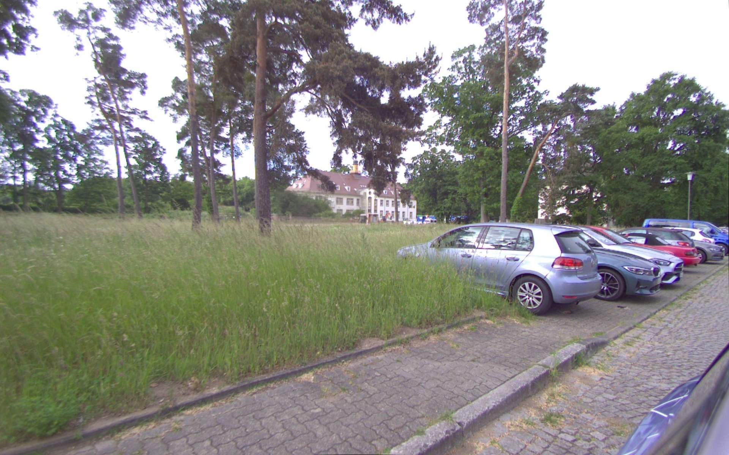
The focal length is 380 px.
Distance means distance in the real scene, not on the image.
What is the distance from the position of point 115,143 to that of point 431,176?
5654cm

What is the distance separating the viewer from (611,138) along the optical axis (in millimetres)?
57778

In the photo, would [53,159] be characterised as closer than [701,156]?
No

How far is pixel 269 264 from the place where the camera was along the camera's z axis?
178 inches

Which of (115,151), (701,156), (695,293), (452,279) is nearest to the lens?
(452,279)

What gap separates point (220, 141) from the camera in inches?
2050

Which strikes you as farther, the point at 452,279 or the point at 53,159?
the point at 53,159

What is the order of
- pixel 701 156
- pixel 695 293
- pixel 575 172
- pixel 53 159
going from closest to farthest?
pixel 695 293
pixel 575 172
pixel 701 156
pixel 53 159

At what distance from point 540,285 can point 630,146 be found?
79696 mm

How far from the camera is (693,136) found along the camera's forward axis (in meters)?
57.7

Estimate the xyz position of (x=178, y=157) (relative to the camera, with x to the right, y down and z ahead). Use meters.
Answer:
(-23.94, -8.36, 49.86)

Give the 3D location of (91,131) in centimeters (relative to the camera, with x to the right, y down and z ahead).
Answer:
(-3134, -1030, 4401)

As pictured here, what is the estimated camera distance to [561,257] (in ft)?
19.6

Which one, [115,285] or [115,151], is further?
[115,151]

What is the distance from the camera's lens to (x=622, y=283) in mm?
7508

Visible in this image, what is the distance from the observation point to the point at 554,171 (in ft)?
173

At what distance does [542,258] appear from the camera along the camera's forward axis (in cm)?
617

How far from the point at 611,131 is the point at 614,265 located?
61.9 m

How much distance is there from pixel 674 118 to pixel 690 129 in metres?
3.31

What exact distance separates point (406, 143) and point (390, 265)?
14.2 ft

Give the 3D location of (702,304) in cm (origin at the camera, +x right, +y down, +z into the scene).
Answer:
(667, 153, 734)

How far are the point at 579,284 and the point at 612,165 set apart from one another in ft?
219

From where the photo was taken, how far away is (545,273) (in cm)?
607
